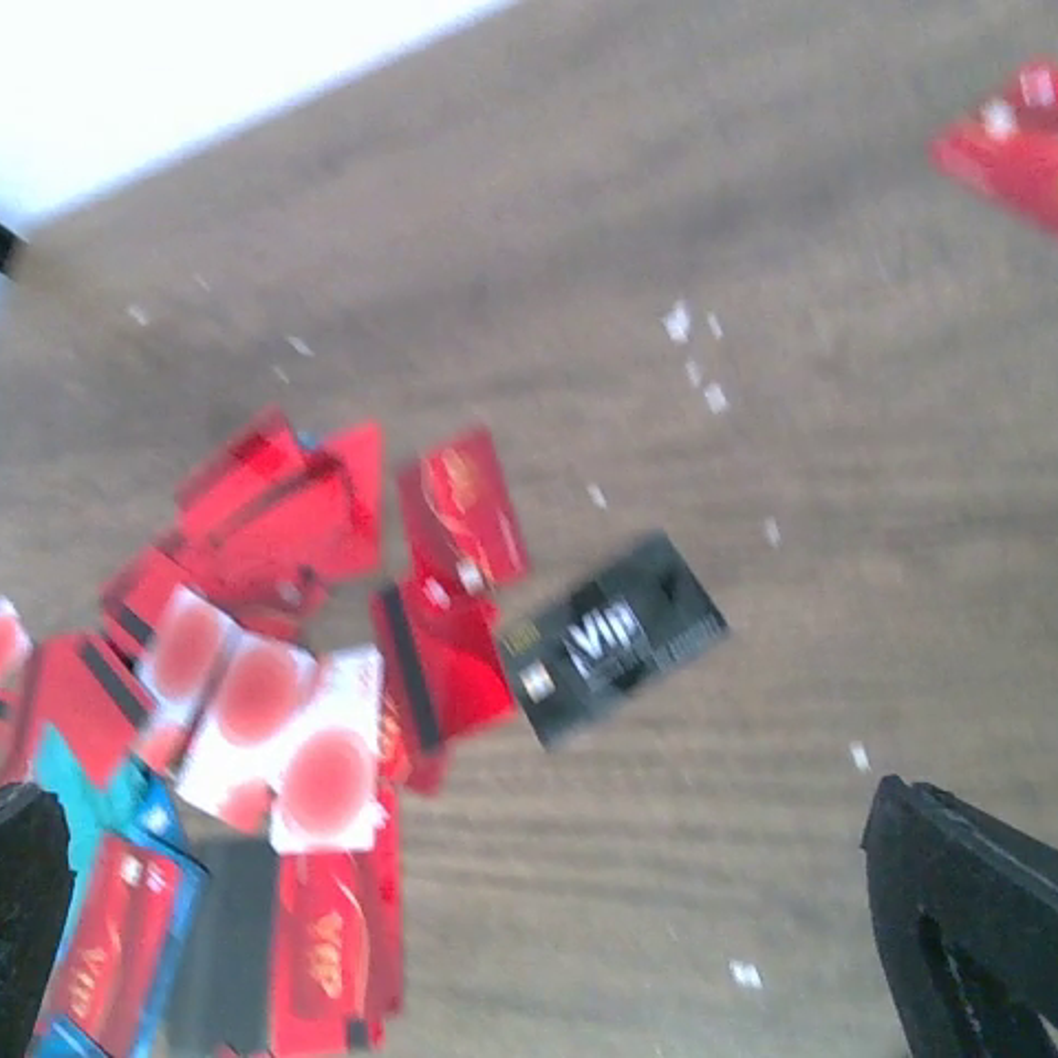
> Compute the norm of the vector from the red card at pixel [1056, 148] to the black card at pixel [640, 618].
23.8cm or so.
> Could a parallel gripper set to 7.1cm close around the black card at pixel [640, 618]?
yes
> Work out how far the black card at pixel [640, 618] is from the camera's viewpoint.
About 33.6cm.
> real length of the black card at pixel [640, 618]?
close to 8.5cm
